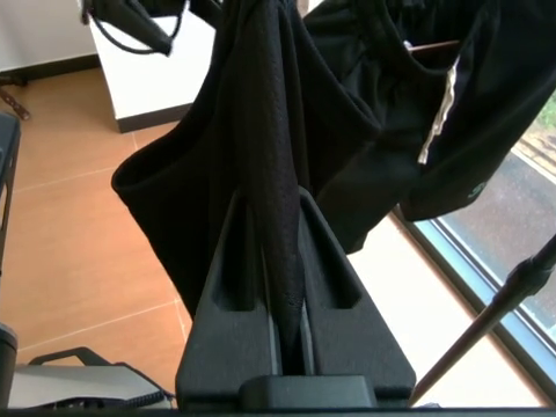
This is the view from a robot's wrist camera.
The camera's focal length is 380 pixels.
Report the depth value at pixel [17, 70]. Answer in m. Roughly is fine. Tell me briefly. Roughly 2.03 m.
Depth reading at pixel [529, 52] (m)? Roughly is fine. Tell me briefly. 0.50 m.
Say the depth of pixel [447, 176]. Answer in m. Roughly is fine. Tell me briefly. It's roughly 0.65 m from the lens.
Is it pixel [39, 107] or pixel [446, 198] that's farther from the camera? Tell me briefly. Pixel [39, 107], I'd say.
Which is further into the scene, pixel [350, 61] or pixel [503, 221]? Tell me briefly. It's pixel [503, 221].
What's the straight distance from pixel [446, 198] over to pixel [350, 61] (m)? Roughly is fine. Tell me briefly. Roughly 0.36 m in a straight line.
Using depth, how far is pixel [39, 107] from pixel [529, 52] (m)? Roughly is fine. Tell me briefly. I'd say 2.24 m.
